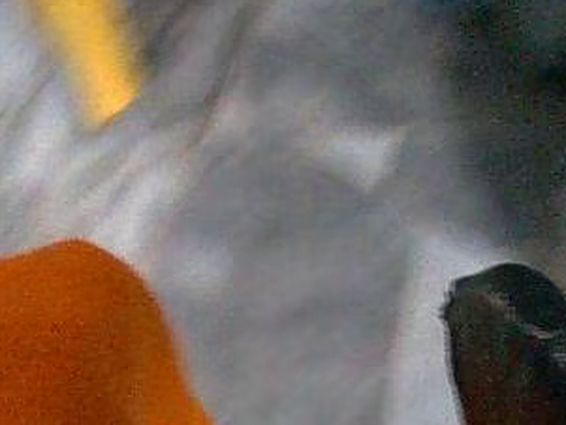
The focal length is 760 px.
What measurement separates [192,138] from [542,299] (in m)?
0.894

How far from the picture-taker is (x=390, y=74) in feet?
3.335

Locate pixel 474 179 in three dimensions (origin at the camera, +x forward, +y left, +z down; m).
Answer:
(0.921, -0.224, -0.037)

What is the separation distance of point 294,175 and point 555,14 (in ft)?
1.149

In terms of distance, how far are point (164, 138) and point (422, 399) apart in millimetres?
445

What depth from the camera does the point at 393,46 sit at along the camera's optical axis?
3.433 ft

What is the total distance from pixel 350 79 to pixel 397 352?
38.1cm

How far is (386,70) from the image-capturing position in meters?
1.021

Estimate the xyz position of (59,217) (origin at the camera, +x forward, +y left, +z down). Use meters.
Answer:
(0.890, 0.265, 0.006)

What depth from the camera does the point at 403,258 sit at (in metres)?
0.866

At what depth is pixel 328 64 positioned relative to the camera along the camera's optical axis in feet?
3.375

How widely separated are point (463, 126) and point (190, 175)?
13.38 inches

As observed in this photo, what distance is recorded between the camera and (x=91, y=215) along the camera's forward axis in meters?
0.892

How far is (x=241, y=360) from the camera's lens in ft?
2.610

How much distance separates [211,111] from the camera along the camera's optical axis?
3.235 ft

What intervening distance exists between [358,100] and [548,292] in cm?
92.2

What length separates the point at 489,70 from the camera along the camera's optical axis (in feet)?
3.339

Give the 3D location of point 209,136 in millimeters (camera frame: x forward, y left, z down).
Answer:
(961, 93, -94)
